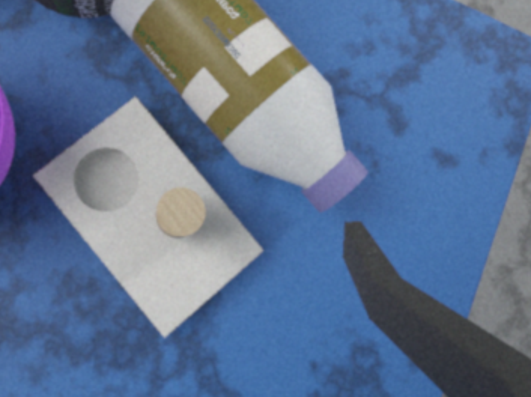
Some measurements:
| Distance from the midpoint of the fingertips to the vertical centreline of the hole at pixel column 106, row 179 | 4.2 cm |
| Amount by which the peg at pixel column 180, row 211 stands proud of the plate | 3.6 cm |
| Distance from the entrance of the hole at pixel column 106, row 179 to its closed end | 1.1 cm |
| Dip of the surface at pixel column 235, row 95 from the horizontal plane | 33° |
